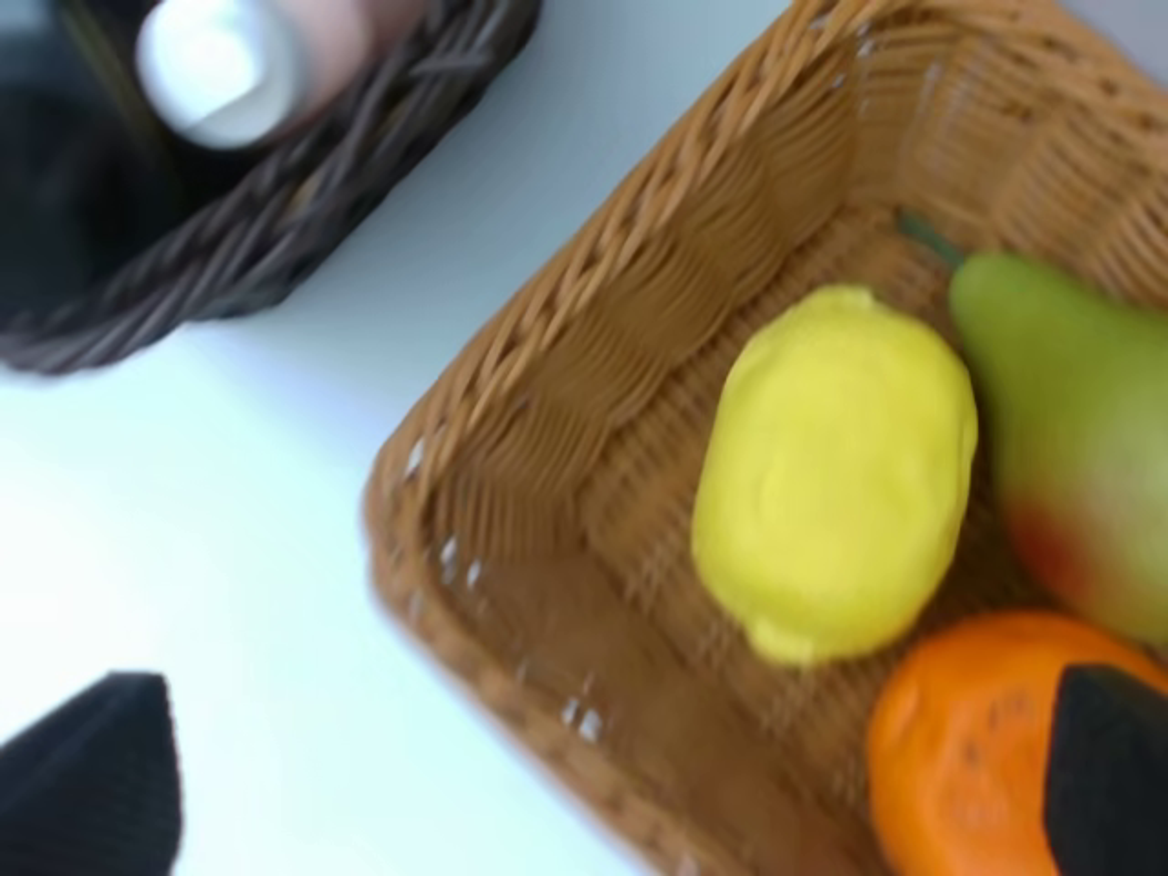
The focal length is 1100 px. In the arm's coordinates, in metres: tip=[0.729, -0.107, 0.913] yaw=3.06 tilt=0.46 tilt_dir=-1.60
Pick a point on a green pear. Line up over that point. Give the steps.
Green pear: pixel (1068, 364)
Spot straight below the gripper: (618, 608)
Error right in the picture: about 0.093 m
Error up in the picture: about 0.054 m
Picture right, in the arm's axes = (cos(yaw), sin(yaw)) = (cos(3.06), sin(3.06)) = (-0.997, 0.082)
Picture up, in the arm's axes = (-sin(yaw), cos(yaw)) = (-0.082, -0.997)
Move = error right * picture right + error up * picture up = 0.093 * (-0.997, 0.082) + 0.054 * (-0.082, -0.997) = (-0.097, -0.046) m
Goal = tip + move = (0.729, -0.107) + (-0.097, -0.046) = (0.632, -0.153) m
Distance to move = sqrt((-0.097)^2 + (-0.046)^2) = 0.107 m
Lined up already (within 0.02 m)? 0.107 >= 0.02, so no
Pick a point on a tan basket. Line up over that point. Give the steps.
Tan basket: pixel (533, 488)
Spot straight below the gripper: (618, 608)
Error right in the picture: about -0.021 m
Error up in the picture: about 0.030 m
Picture right, in the arm's axes = (cos(yaw), sin(yaw)) = (cos(3.06), sin(3.06)) = (-0.997, 0.082)
Picture up, in the arm's axes = (-sin(yaw), cos(yaw)) = (-0.082, -0.997)
Move = error right * picture right + error up * picture up = -0.021 * (-0.997, 0.082) + 0.030 * (-0.082, -0.997) = (0.018, -0.032) m
Goal = tip + move = (0.729, -0.107) + (0.018, -0.032) = (0.747, -0.139) m
Distance to move = sqrt(0.018^2 + (-0.032)^2) = 0.037 m
Lined up already (within 0.02 m)? 0.037 >= 0.02, so no
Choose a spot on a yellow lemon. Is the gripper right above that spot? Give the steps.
Yellow lemon: pixel (833, 491)
Spot straight below the gripper: (618, 608)
Error right in the picture: about 0.044 m
Error up in the picture: about 0.028 m
Picture right, in the arm's axes = (cos(yaw), sin(yaw)) = (cos(3.06), sin(3.06)) = (-0.997, 0.082)
Picture up, in the arm's axes = (-sin(yaw), cos(yaw)) = (-0.082, -0.997)
Move = error right * picture right + error up * picture up = 0.044 * (-0.997, 0.082) + 0.028 * (-0.082, -0.997) = (-0.046, -0.024) m
Goal = tip + move = (0.729, -0.107) + (-0.046, -0.024) = (0.683, -0.131) m
Distance to move = sqrt((-0.046)^2 + (-0.024)^2) = 0.052 m
Lined up (within 0.02 m)? 0.052 >= 0.02, so no
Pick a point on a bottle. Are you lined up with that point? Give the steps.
Bottle: pixel (232, 72)
Spot straight below the gripper: (618, 608)
Error right in the picture: about -0.065 m
Error up in the picture: about 0.101 m
Picture right, in the arm's axes = (cos(yaw), sin(yaw)) = (cos(3.06), sin(3.06)) = (-0.997, 0.082)
Picture up, in the arm's axes = (-sin(yaw), cos(yaw)) = (-0.082, -0.997)
Move = error right * picture right + error up * picture up = -0.065 * (-0.997, 0.082) + 0.101 * (-0.082, -0.997) = (0.057, -0.106) m
Goal = tip + move = (0.729, -0.107) + (0.057, -0.106) = (0.786, -0.213) m
Distance to move = sqrt(0.057^2 + (-0.106)^2) = 0.120 m
Lined up (within 0.02 m)? 0.120 >= 0.02, so no
